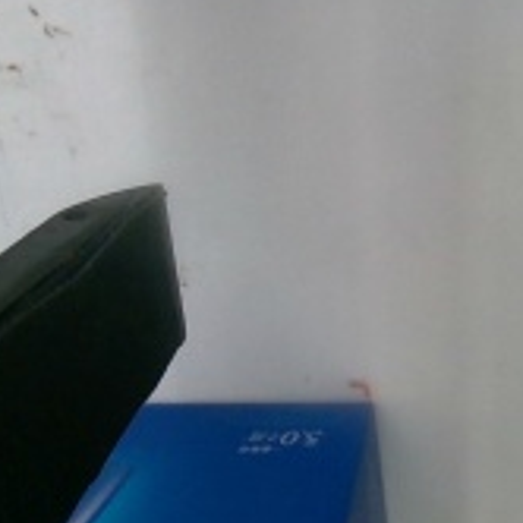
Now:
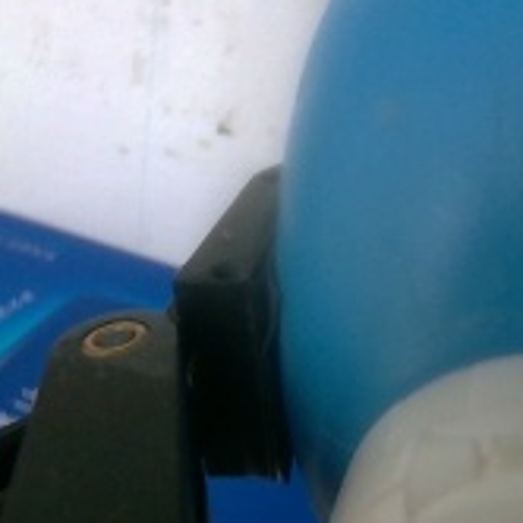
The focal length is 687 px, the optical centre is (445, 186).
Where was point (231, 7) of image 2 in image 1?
[62, 107]
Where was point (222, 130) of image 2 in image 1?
hidden
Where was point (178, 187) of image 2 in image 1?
hidden
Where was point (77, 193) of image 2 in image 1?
out of view
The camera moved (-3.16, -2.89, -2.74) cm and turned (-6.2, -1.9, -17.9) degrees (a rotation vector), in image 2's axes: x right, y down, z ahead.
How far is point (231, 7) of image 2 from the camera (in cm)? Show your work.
Match in image 1: (62, 107)
Lens distortion: small
Corrected for the turn = (62, 107) rotated by (6.2, 1.9, 17.9) degrees = (135, -79)
Parallax in x = 135 - 231 = -96 px
Pixels from centre = 135 - 445 = -310 px
Depth = (focal length · move right - pixels from centre · move ahead) / parallax = (687 · (-3.16) - (-310) · (-2.74)) / (-96) = (-2170.92 - 849.4) / (-96) = -3020.32 / (-96) = 31.5 cm
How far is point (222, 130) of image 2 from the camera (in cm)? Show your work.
Match in image 1: hidden, so can't triangulate
Depth by eye ≈ 33.4 cm
